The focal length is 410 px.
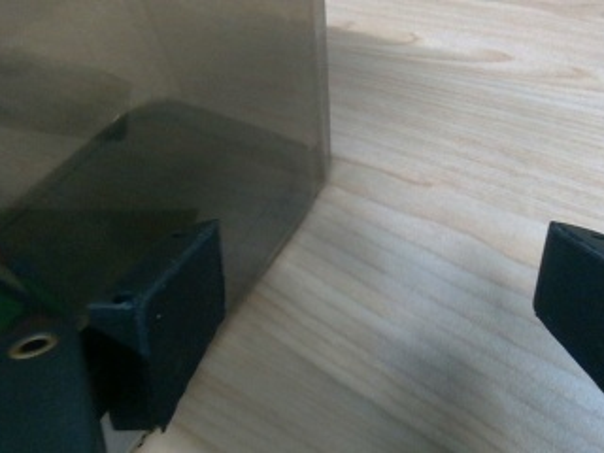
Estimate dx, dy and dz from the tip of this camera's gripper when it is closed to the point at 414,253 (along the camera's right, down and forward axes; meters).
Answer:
(0.021, 0.003, 0.032)

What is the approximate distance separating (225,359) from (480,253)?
3.66 inches

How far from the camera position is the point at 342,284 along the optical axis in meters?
0.14

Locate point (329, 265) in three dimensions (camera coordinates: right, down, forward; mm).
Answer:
(10, 14, 148)

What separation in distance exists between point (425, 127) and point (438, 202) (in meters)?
0.04

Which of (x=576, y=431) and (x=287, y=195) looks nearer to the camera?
(x=576, y=431)

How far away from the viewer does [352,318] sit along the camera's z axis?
13.4cm

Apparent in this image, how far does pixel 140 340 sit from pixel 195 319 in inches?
0.71

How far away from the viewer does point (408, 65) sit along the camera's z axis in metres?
0.21

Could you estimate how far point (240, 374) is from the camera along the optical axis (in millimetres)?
131

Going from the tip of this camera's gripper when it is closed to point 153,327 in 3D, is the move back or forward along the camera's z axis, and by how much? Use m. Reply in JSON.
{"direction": "back", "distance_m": 0.044}

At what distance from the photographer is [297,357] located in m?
0.13

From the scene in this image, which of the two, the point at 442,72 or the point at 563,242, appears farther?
the point at 442,72

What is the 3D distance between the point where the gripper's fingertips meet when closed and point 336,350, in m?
0.04

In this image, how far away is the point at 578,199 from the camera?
0.14 meters

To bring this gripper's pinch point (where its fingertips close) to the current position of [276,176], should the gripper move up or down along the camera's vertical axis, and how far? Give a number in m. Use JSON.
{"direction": "up", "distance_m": 0.023}

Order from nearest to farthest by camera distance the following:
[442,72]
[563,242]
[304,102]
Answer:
[563,242], [304,102], [442,72]

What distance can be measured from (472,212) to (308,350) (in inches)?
3.08

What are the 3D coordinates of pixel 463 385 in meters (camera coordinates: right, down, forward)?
(0.047, 0.047, 0.116)

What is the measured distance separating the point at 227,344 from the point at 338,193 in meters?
0.07

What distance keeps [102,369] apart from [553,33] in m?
0.24

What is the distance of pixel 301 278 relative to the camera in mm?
147

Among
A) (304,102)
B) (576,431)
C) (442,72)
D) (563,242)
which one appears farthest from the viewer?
(442,72)

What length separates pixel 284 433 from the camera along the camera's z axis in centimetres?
11.9

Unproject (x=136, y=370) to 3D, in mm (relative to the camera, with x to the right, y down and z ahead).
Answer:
(-25, 23, 66)

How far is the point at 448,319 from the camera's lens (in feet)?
0.42

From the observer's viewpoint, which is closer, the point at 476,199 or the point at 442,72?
the point at 476,199
